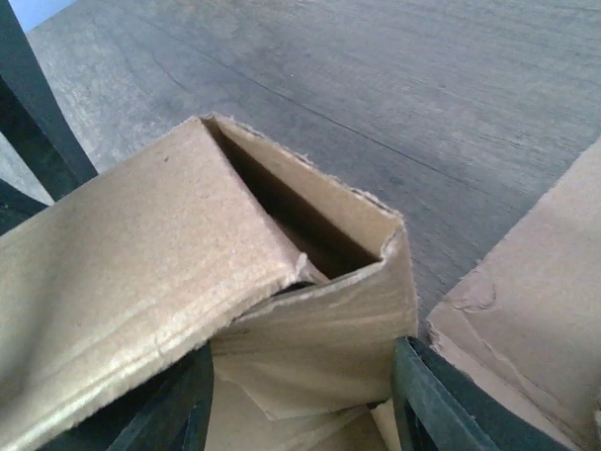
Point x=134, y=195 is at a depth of 7.4 cm.
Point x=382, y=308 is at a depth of 7.8 cm.
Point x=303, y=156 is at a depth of 19.9 cm.
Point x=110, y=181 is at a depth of 7.9 cm.
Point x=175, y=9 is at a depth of 36.2 cm.
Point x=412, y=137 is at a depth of 18.5 cm.
